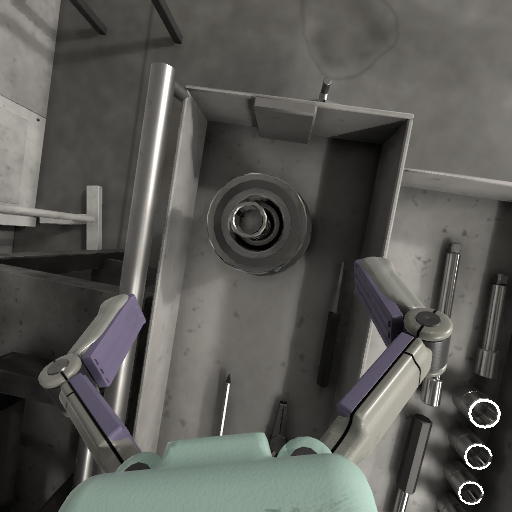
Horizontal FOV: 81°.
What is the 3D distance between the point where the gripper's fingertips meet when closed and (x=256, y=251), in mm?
140

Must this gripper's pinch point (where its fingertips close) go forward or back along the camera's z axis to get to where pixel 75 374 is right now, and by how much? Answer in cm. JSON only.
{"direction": "back", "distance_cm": 3.5}

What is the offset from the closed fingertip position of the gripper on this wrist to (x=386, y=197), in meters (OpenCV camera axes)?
(0.134, -0.073, 0.169)

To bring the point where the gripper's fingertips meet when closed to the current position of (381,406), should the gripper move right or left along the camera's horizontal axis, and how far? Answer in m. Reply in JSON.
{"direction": "right", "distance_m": 0.033}

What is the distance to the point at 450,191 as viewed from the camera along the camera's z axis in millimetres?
386

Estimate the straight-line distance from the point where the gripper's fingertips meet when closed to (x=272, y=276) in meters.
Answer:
0.24

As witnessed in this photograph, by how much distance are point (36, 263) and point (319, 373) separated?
26.81 inches

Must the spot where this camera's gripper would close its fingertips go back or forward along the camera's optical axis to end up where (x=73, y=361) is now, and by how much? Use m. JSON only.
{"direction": "back", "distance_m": 0.033}

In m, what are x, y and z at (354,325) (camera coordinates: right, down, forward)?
(0.109, 0.077, 0.331)

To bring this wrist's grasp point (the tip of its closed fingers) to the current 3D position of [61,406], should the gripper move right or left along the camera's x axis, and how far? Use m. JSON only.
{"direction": "left", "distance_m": 0.056}

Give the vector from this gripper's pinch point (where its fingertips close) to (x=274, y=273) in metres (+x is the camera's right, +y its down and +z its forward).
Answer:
(0.027, 0.006, 0.226)

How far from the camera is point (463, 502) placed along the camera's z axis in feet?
1.35

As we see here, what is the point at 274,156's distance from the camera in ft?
1.18

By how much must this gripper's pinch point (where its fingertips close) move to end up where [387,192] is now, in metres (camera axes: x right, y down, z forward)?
(0.135, -0.078, 0.168)

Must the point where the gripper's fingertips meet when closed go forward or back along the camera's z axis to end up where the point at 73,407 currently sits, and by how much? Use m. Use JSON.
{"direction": "back", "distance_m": 0.048}

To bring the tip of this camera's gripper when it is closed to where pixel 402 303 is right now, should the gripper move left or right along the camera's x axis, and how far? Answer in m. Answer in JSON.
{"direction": "right", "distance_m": 0.050}

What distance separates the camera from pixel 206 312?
1.235 ft

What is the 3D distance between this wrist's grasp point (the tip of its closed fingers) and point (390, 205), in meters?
0.21

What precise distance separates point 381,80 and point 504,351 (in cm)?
100.7

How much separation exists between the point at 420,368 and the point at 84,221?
124.3cm
